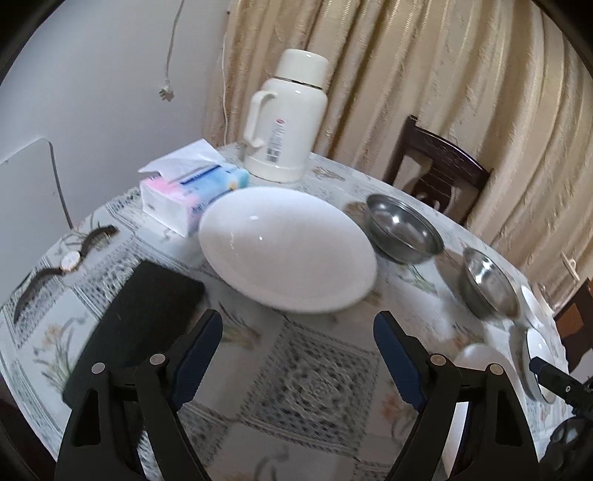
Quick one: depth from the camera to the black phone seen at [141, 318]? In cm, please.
roughly 14.9 cm
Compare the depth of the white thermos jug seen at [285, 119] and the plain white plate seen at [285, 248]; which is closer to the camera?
the plain white plate
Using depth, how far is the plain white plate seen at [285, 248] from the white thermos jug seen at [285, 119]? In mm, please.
roughly 214 mm
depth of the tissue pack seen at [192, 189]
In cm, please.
roughly 22.8 cm
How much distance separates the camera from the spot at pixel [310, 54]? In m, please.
roughly 0.266 m
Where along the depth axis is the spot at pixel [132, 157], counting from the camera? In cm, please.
roughly 64.1 cm
